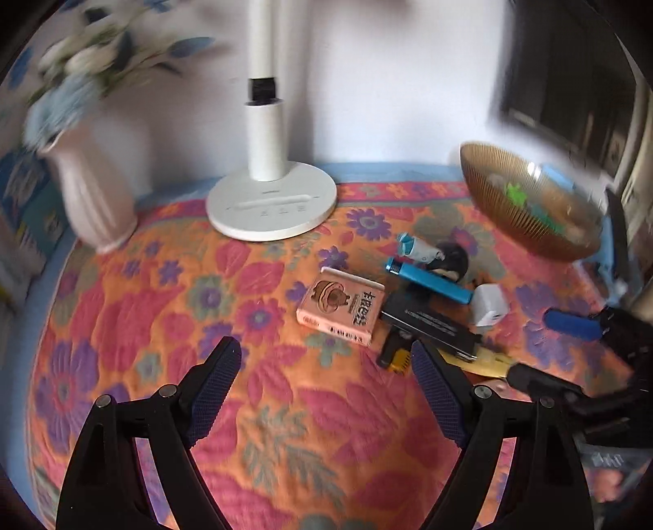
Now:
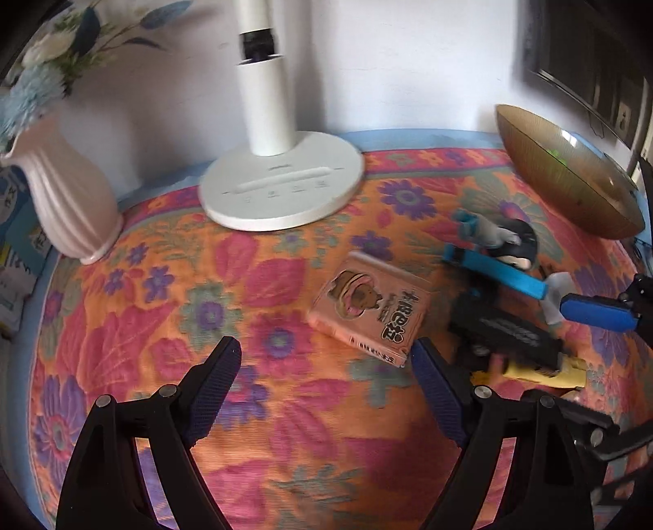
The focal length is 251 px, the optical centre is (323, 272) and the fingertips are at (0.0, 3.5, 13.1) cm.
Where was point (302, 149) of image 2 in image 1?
[290, 178]
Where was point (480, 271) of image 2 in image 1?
[413, 279]
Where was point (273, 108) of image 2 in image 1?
[270, 143]
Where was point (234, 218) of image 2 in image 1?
[233, 229]
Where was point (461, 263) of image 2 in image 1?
[399, 272]
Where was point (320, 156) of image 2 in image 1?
[303, 185]
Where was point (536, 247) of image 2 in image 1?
[467, 263]
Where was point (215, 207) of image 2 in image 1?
[218, 219]
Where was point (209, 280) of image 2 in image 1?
[211, 273]
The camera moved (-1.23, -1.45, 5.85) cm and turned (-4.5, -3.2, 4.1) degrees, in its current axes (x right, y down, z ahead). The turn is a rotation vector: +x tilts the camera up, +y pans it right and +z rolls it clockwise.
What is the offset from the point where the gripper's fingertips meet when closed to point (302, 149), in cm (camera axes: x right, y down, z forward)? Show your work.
Match in image 1: (290, 178)
Lens distortion: small
Without the rotation = (290, 178) rotated by (4.5, 3.2, -4.1) degrees = (296, 158)
Parallax in y = 158 - 149 = 9 px, too small to triangulate
Depth by eye: about 22.8 cm
Right of the camera: about -2.1 cm
Down from the camera: about -12.2 cm
From the fingertips = (right, down, depth) - fingertips = (-2.1, -12.2, 22.8) - (0.0, 3.5, 13.1) = (-2.1, -15.7, 9.7) cm
Between the fingers? no
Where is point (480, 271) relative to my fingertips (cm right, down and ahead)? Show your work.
Match in image 1: (413, 279)
Lens distortion: too large to triangulate
Depth by eye: about 13.3 cm
Right of the camera: about 9.6 cm
Down from the camera: about -0.1 cm
From the fingertips = (right, down, depth) - fingertips = (9.6, -0.1, 13.3) - (0.0, 3.5, 13.1) = (9.6, -3.6, 0.2) cm
Between the fingers? no
